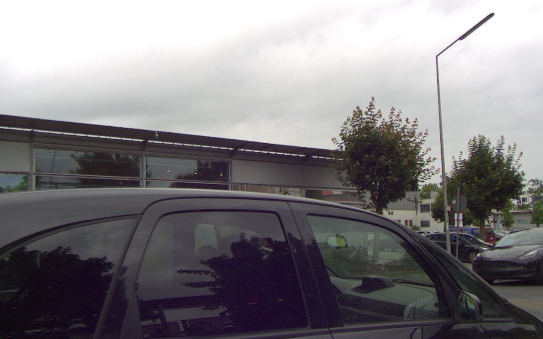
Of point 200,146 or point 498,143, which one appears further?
point 498,143

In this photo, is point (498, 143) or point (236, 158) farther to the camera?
point (498, 143)

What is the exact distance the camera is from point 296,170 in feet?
65.5

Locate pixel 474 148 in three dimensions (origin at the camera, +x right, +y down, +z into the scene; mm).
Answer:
(11380, -1087, 24838)

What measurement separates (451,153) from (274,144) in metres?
12.6

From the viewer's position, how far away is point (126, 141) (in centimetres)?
1584

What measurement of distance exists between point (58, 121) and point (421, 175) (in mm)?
14130

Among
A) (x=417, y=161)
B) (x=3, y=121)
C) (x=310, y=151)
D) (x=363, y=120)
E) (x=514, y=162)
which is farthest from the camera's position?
(x=514, y=162)

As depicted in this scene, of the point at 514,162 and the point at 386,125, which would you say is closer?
the point at 386,125

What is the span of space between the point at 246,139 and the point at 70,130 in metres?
6.45

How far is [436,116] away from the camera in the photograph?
17.6 meters

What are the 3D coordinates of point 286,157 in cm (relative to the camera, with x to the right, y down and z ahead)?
(67, -49, 1964)

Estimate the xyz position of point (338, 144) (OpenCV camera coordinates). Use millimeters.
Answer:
(2693, -950, 17726)

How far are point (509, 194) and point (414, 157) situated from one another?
10.1m

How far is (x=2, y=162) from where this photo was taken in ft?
44.4

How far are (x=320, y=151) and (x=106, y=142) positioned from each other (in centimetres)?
960

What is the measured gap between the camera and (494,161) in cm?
2441

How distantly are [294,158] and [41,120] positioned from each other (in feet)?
34.6

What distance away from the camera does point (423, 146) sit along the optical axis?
17.9 metres

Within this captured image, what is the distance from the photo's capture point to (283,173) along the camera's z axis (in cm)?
1953

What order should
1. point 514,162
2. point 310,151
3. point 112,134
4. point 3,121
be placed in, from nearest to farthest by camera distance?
point 3,121 → point 112,134 → point 310,151 → point 514,162

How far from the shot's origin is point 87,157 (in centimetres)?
1581

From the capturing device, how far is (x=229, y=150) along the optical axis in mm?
18065
